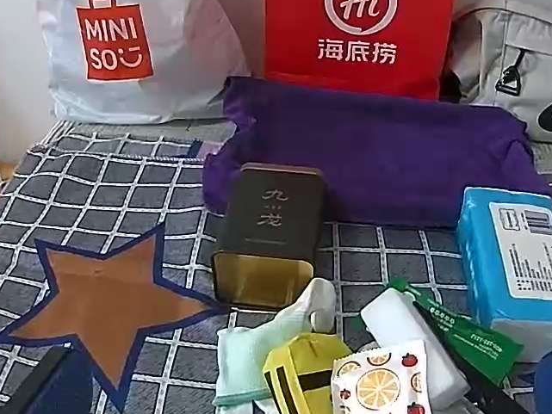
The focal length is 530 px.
Vertical direction of the blue plastic-wrapped tissue pack from the purple plush fabric tray at (375, 144) in the frame: down
To reach the blue plastic-wrapped tissue pack, the purple plush fabric tray at (375, 144) would have to move horizontally in the image, toward the right.
Along the image's vertical axis, the purple plush fabric tray at (375, 144) is displaced from the dark rectangular tin at (270, 232) in this direction: up.
If the dark rectangular tin at (270, 232) were picked up and set down at the blue plastic-wrapped tissue pack, it would have traveled across the image to the right.
the purple plush fabric tray at (375, 144) is the destination; in depth from the camera, the blue plastic-wrapped tissue pack goes farther
